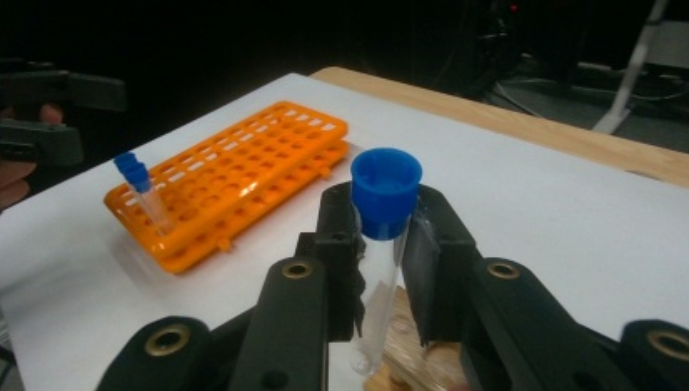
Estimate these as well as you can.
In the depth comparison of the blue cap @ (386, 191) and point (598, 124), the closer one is the blue cap @ (386, 191).
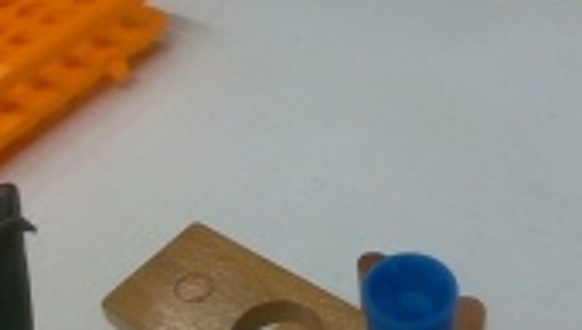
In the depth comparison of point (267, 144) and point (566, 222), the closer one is point (566, 222).
